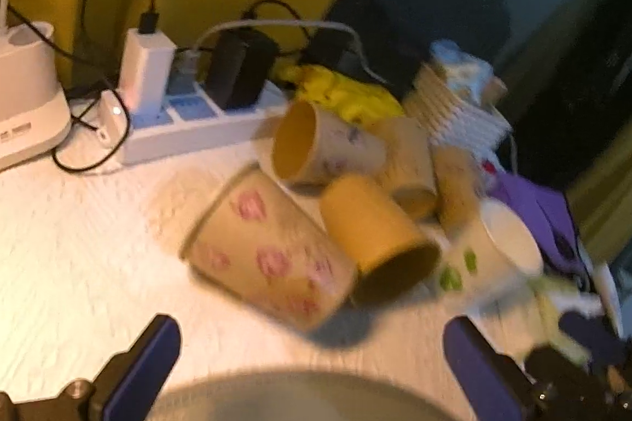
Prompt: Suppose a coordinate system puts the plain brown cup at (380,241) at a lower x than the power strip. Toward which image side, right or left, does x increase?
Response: left

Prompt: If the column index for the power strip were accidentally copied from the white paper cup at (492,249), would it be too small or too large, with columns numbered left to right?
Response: too large

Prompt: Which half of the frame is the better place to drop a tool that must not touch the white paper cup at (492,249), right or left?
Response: left

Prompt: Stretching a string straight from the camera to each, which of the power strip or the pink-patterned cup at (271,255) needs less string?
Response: the pink-patterned cup

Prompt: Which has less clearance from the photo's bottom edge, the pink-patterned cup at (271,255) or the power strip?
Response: the pink-patterned cup

